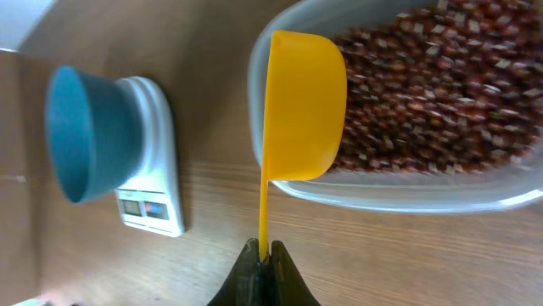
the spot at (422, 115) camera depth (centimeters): 16
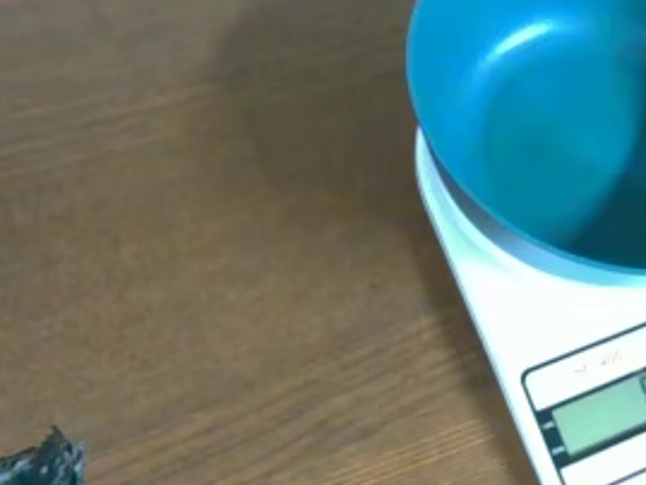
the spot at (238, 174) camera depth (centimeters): 39
